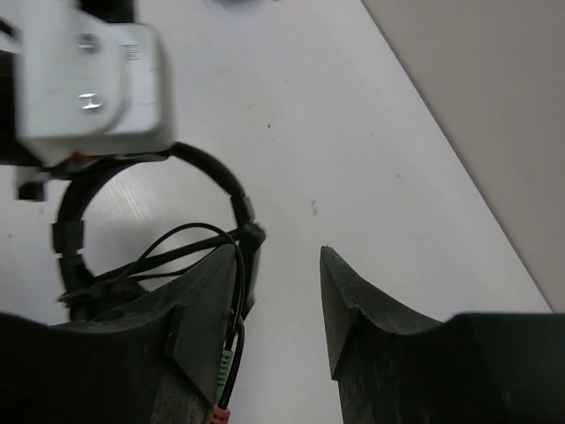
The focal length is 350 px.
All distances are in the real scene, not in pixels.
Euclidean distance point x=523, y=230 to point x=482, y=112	219 mm.
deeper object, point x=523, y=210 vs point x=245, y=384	Point x=523, y=210.
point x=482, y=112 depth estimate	562 mm.
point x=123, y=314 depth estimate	75 mm.
